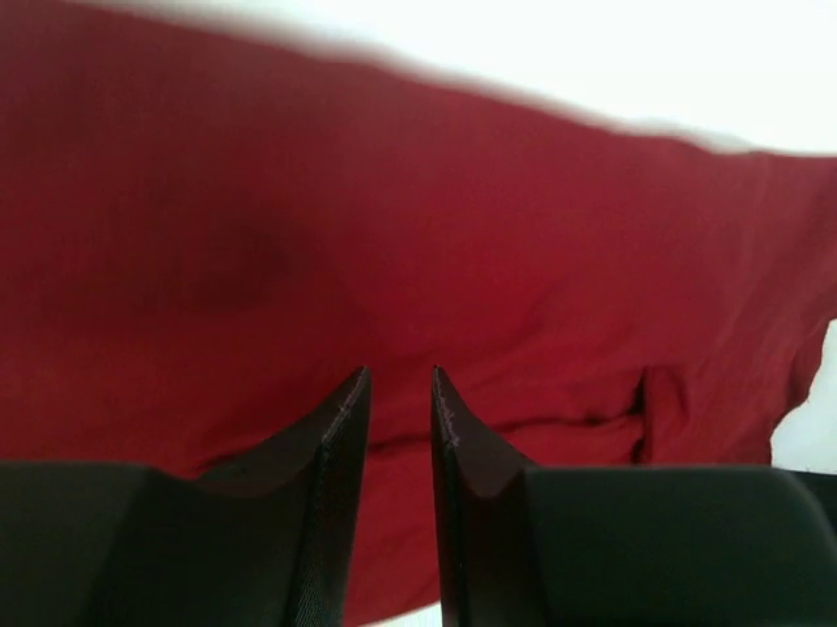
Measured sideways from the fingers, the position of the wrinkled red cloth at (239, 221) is 2 inches to the left.
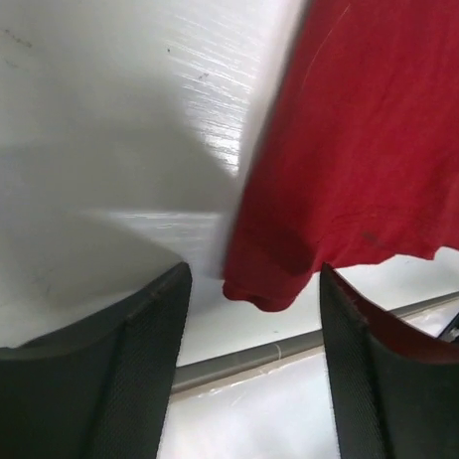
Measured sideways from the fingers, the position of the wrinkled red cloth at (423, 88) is 3 inches to the right.
